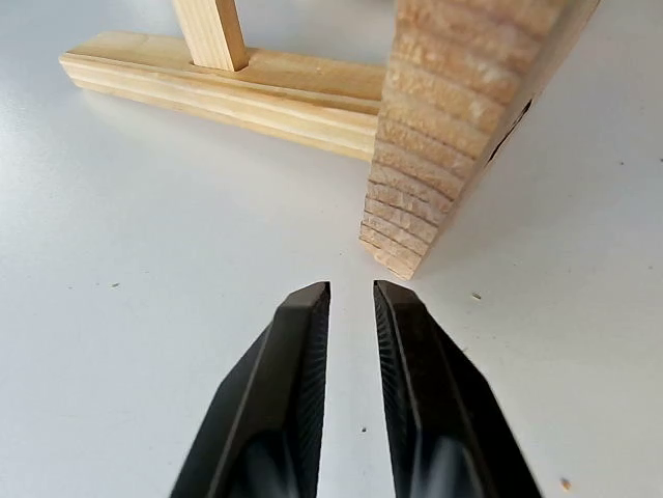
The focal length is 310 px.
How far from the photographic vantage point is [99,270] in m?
0.14

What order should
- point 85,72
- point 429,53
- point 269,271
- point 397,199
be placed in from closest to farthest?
1. point 429,53
2. point 397,199
3. point 269,271
4. point 85,72

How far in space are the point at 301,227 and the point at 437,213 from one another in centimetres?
7.3

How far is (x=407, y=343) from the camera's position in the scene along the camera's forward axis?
65 mm

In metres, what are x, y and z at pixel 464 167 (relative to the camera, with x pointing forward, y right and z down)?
(0.079, 0.031, -0.026)

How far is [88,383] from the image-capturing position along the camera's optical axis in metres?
0.12

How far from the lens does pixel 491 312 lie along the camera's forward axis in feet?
0.41

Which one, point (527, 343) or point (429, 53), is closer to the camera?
point (429, 53)

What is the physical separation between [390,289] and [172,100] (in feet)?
0.61

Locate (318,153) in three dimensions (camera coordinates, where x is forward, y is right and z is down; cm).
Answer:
(17.4, -1.3, -6.5)

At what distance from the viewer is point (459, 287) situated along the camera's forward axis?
13.0 cm

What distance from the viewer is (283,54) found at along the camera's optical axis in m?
0.18

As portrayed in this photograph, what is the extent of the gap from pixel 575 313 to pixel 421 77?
0.11 m

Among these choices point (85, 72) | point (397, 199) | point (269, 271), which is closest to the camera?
point (397, 199)

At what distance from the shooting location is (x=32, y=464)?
0.11m

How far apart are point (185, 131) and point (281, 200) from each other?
0.273 ft

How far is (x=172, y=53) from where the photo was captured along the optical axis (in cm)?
18.8

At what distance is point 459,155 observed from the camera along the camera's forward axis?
0.08 m

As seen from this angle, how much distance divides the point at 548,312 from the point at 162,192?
18.9 centimetres

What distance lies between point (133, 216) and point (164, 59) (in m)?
0.10

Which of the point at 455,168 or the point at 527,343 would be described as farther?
the point at 527,343

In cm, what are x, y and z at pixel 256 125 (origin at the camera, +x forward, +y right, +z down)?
(17.7, -4.8, -8.1)
